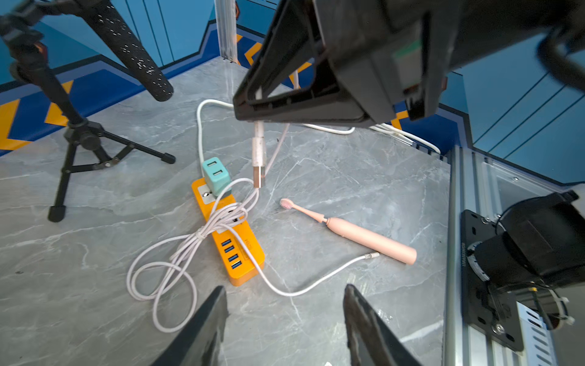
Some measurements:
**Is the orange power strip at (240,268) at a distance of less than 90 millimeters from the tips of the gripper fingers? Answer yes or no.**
no

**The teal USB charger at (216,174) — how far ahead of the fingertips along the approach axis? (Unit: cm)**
19.0 centimeters

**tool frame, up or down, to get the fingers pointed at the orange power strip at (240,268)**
down

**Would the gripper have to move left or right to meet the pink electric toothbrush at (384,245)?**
right

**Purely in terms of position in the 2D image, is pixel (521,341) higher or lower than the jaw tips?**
lower

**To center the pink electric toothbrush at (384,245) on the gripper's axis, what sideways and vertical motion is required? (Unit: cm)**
15.1 centimeters right; 13.9 centimeters down

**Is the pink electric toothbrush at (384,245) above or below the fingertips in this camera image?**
above

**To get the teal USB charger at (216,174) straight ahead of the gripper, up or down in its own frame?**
down

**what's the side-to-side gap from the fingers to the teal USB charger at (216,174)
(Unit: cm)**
9.5 centimeters left

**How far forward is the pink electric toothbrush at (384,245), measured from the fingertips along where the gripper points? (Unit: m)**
0.174 meters

